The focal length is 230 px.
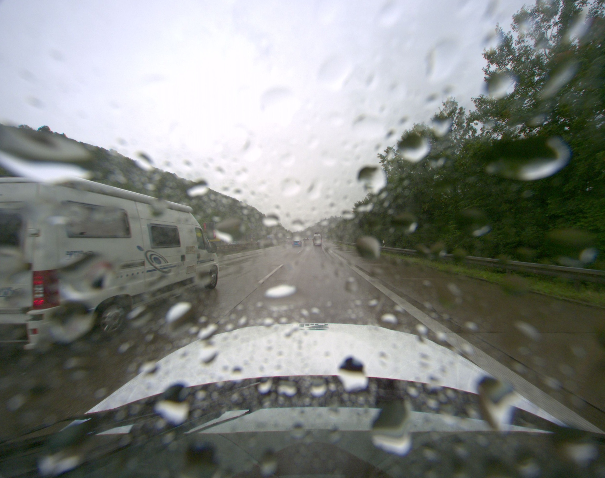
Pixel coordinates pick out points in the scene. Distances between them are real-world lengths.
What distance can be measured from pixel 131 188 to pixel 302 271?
23.8 feet

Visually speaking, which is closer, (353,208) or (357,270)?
(357,270)

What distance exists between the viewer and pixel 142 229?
170 inches

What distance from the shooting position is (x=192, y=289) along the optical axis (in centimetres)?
598

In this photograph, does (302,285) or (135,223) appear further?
(302,285)

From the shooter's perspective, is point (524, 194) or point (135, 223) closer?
point (135, 223)

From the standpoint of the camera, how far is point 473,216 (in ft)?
47.6

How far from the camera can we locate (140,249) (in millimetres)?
4159

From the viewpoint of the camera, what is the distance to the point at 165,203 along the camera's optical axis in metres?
4.96

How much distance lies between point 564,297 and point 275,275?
8.32 m

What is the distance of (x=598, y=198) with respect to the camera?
813 centimetres

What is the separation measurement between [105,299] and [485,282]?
9.71m

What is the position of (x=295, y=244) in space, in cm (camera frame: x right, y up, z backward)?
(-209, -129, -4259)

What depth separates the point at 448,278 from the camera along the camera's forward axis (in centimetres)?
923

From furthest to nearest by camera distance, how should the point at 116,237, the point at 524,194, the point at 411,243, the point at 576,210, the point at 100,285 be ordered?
the point at 411,243 → the point at 524,194 → the point at 576,210 → the point at 116,237 → the point at 100,285

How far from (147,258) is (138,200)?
3.64ft

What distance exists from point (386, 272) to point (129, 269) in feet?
28.9

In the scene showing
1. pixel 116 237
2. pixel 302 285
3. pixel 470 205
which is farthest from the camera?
pixel 470 205

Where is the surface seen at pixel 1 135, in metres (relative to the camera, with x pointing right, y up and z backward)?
(-3.20, 1.06, -2.37)

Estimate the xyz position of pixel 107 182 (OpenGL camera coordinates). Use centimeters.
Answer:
(-326, 88, -370)

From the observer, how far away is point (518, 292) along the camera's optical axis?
19.9 ft

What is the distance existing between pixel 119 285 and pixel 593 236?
13.7 meters

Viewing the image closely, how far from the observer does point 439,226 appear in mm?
18687
